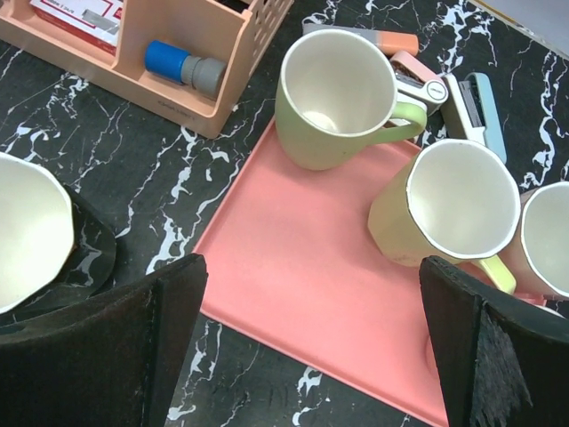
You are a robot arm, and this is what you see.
Prompt: Which is closer to the fingertips of the gripper in this image, the white cup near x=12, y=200 or the peach organizer near x=223, y=35?
Response: the white cup

Prompt: In the photo, does the pink tray near x=307, y=289 sit to the right or to the left of the fingertips?
Response: left

Prompt: to bring the white cup to the pink tray near x=307, y=289, closer to camera or farther from camera?
Response: farther

Prompt: in the picture, is the pink tray near x=307, y=289 down or up relative to the white cup?
Response: down

